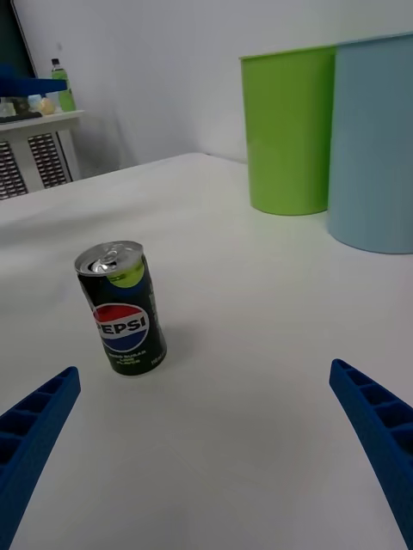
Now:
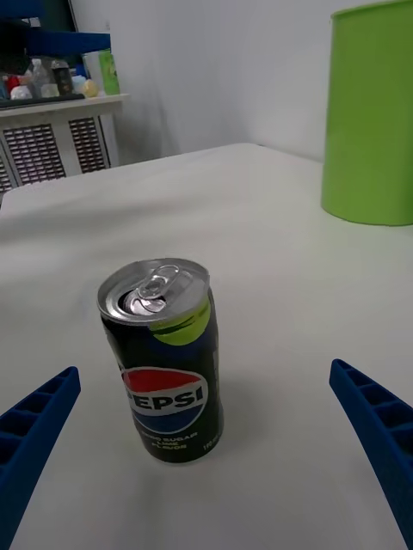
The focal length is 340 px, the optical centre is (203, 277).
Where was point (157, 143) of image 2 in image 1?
[115, 155]
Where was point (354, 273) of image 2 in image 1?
[268, 252]
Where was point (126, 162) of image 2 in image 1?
[86, 174]
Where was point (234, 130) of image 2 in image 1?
[183, 141]
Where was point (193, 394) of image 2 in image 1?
[138, 321]
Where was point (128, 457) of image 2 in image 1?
[103, 378]
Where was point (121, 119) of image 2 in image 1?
[79, 132]
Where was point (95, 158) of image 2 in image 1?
[55, 171]
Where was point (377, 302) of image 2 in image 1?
[280, 269]
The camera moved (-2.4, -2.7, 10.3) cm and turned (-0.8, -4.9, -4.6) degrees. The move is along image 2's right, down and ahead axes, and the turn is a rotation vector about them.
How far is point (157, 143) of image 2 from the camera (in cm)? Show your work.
Match in image 1: (115, 155)
Lens distortion: small
Without the rotation = (115, 155) rotated by (0.8, 4.9, 4.6) degrees = (155, 146)
Disparity in y = 146 - 143 = 3 px, too small to triangulate
Depth: about 165.5 cm
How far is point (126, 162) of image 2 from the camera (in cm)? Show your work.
Match in image 1: (86, 174)
Lens distortion: small
Without the rotation = (86, 174) rotated by (0.8, 4.9, 4.6) degrees = (126, 164)
Disparity in y = 164 - 162 = 2 px, too small to triangulate
Depth: about 246.3 cm
